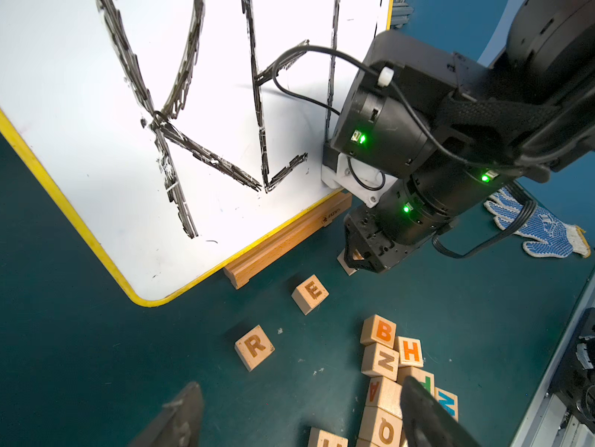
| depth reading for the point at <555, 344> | 36.7 centimeters |
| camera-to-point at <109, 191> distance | 16.6 centimeters |
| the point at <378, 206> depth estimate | 24.0 centimeters |
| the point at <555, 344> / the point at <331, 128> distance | 45.5 centimeters |
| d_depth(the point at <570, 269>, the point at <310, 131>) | 20.3 centimeters |
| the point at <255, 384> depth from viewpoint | 25.2 centimeters |
